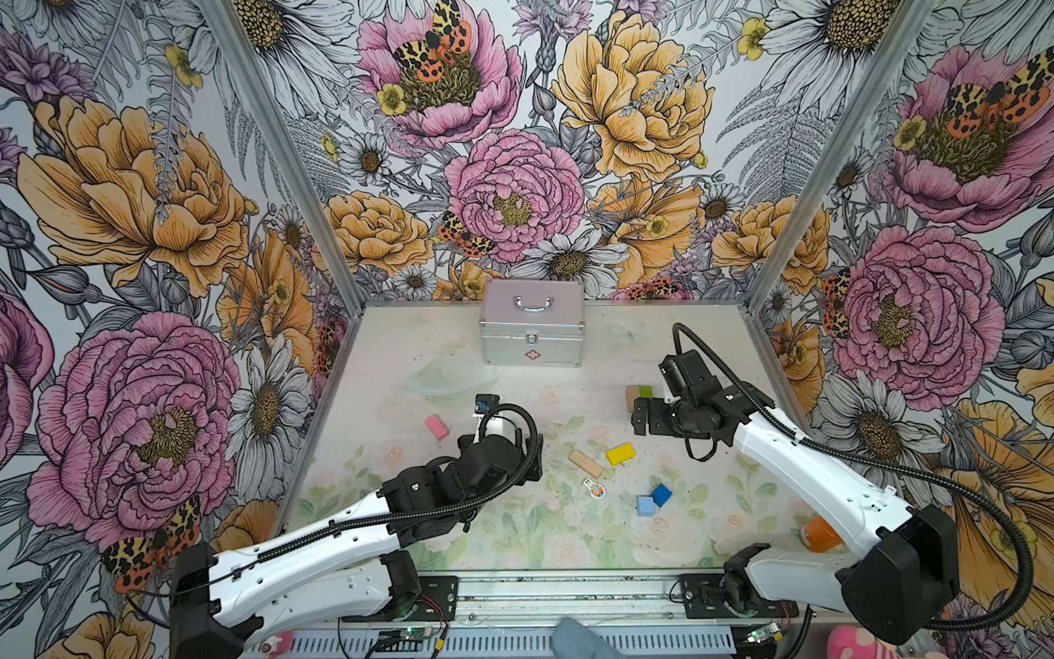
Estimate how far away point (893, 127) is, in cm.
78.8
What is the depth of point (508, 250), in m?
1.137
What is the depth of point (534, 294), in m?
1.024
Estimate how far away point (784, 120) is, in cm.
88.7
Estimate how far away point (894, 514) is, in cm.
42.9
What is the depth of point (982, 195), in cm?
63.2
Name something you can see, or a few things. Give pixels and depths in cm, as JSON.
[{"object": "natural wood block numbered", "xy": [589, 465], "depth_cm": 91.3}, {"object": "aluminium front rail", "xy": [643, 613], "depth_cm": 74.8}, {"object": "small orange white toy", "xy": [597, 490], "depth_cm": 87.0}, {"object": "yellow wood block", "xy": [624, 453], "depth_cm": 93.6}, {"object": "dark blue wood cube", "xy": [661, 494], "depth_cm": 86.0}]
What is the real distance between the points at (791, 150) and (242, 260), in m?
1.171
